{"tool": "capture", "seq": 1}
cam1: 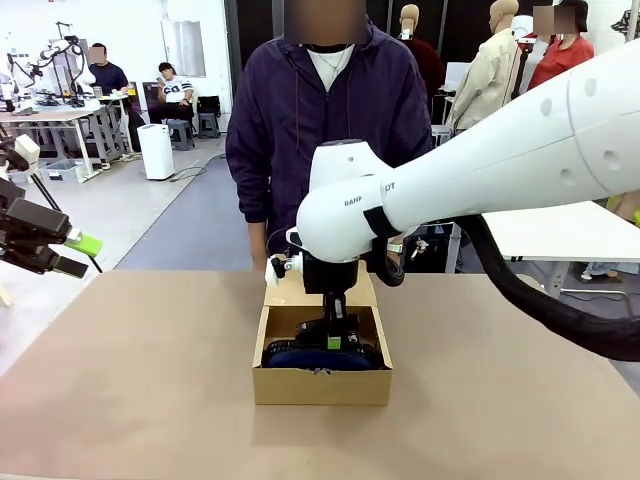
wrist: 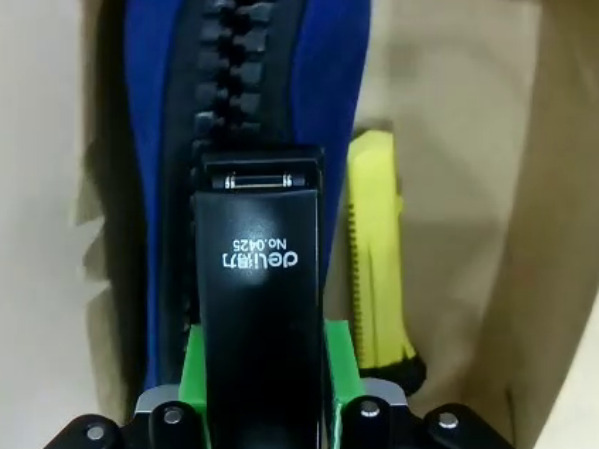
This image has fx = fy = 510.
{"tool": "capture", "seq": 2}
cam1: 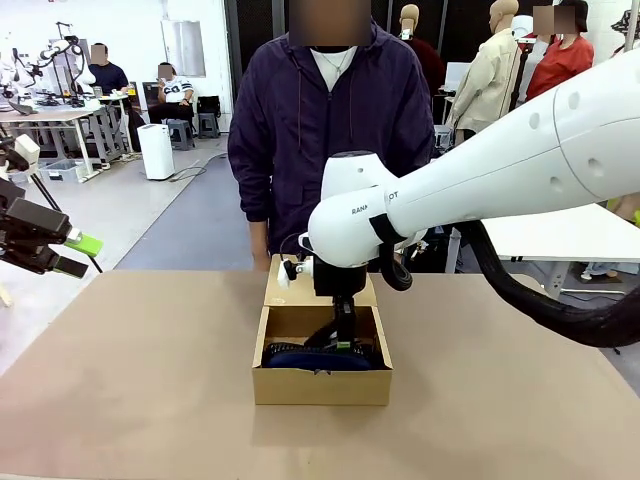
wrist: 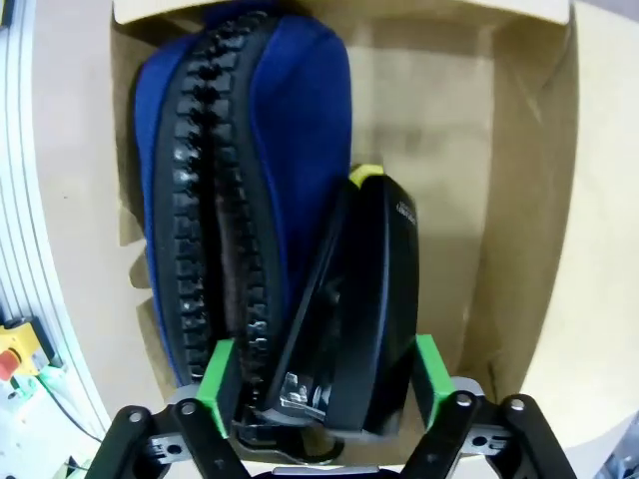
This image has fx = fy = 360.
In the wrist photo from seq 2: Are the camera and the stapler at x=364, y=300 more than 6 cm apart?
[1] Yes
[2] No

1

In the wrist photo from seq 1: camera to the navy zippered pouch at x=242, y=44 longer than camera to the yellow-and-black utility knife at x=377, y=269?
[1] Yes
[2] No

2

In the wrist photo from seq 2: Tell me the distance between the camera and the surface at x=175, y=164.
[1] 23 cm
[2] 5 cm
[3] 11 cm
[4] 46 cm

3

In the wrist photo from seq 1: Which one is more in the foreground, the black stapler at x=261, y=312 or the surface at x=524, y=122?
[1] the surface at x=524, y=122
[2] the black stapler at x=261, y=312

2

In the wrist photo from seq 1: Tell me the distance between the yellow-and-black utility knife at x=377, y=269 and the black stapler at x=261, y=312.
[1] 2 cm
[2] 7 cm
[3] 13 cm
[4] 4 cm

3

